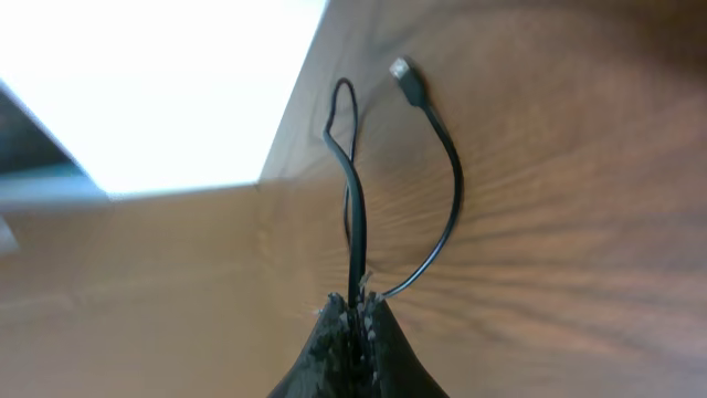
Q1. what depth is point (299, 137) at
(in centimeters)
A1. 55 centimeters, roughly.

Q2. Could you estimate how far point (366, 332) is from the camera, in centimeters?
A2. The depth is 8 centimeters.

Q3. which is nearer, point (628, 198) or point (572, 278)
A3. Point (628, 198) sits closer.

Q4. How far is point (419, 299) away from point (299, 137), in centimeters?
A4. I get 34 centimeters.

